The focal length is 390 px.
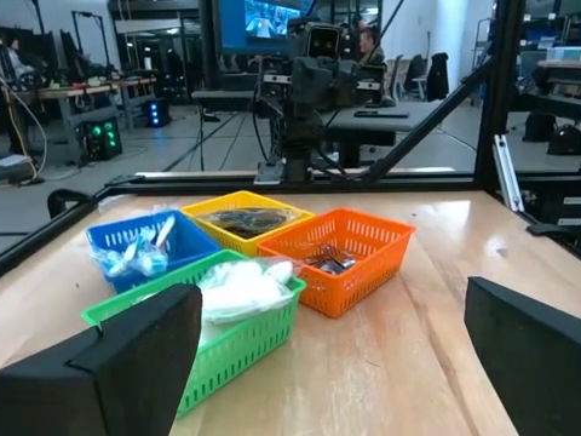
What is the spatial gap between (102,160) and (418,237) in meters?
3.784

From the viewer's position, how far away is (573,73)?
0.788 m

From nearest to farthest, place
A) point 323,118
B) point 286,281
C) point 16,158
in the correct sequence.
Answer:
point 286,281
point 323,118
point 16,158

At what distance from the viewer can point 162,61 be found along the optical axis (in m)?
4.269

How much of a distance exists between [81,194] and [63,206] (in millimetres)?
41

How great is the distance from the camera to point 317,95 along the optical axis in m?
0.536

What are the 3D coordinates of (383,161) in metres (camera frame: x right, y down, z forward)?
(0.182, -0.110, 0.767)

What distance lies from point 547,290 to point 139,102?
4541mm

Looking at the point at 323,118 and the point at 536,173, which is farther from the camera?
the point at 323,118

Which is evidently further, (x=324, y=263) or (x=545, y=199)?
(x=545, y=199)

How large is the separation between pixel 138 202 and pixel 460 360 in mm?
609

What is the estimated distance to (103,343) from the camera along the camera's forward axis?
67mm

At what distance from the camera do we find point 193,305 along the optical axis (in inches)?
3.79

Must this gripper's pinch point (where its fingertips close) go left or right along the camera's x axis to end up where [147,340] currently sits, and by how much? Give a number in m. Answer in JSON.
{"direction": "left", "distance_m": 0.039}

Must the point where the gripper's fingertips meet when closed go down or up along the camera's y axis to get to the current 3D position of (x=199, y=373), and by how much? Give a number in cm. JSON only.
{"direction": "down", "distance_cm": 9.2}

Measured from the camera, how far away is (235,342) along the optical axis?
0.297m

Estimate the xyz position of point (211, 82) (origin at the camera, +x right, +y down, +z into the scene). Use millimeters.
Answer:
(-267, -457, 1333)

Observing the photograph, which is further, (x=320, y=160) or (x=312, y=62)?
(x=320, y=160)

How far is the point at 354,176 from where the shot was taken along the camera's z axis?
780 millimetres

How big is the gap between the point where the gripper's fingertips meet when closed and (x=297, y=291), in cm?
22.6

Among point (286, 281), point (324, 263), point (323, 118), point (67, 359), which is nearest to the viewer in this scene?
point (67, 359)

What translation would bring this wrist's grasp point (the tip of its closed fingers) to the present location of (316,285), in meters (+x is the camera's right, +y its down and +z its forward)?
(0.013, 0.044, 0.267)

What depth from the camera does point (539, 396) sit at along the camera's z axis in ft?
0.252

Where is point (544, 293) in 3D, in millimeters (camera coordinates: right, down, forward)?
(272, 81, 412)

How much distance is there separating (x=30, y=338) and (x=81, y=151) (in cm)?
374.4

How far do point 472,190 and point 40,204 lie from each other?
3.073 m

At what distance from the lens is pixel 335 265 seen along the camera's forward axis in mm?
466
